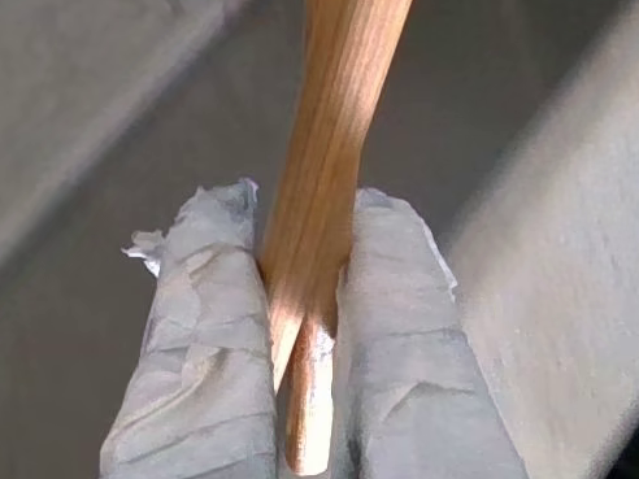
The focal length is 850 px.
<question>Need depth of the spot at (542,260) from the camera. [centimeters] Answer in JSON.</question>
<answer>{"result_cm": 25.8}</answer>
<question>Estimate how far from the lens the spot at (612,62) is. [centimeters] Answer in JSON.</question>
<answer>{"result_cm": 28.0}</answer>
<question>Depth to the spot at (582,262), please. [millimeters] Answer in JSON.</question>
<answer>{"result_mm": 270}</answer>
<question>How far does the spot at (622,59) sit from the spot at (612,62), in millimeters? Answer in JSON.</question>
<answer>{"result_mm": 3}</answer>
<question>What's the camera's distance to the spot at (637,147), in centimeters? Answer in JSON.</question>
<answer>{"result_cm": 27.8}</answer>
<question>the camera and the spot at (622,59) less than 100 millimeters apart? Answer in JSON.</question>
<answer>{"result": false}</answer>
